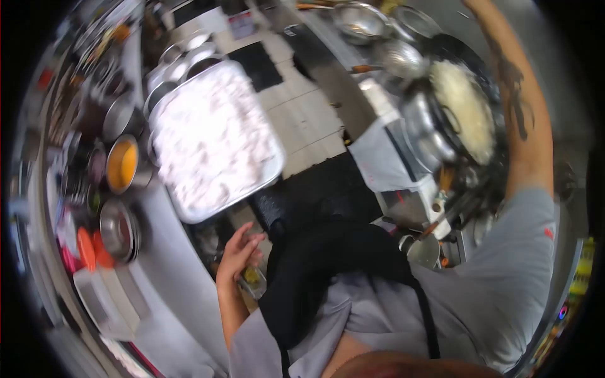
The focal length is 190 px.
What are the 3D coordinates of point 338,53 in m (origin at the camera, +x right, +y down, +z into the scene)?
(0.147, -0.592, 0.658)

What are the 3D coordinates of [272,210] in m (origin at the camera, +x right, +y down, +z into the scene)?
(-0.244, 0.137, 1.438)

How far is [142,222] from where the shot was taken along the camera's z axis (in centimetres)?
49.6

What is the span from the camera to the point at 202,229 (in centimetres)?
88.1

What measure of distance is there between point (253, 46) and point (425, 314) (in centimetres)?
206.1

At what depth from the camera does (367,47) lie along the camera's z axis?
69.6 centimetres

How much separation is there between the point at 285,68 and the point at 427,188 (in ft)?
4.40

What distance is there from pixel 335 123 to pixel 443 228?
100.9 centimetres

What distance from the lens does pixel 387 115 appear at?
2.219 ft

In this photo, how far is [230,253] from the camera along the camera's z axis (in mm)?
410

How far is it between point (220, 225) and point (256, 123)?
2.281 feet

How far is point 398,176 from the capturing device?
30.62 inches

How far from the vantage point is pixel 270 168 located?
0.53m

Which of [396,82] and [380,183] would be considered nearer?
[396,82]

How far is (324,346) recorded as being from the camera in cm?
15.7

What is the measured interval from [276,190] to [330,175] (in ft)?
1.37

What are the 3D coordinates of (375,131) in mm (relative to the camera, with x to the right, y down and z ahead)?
(301, -259, 755)

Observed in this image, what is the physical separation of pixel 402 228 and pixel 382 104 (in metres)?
0.92

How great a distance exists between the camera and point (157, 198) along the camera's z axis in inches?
20.52
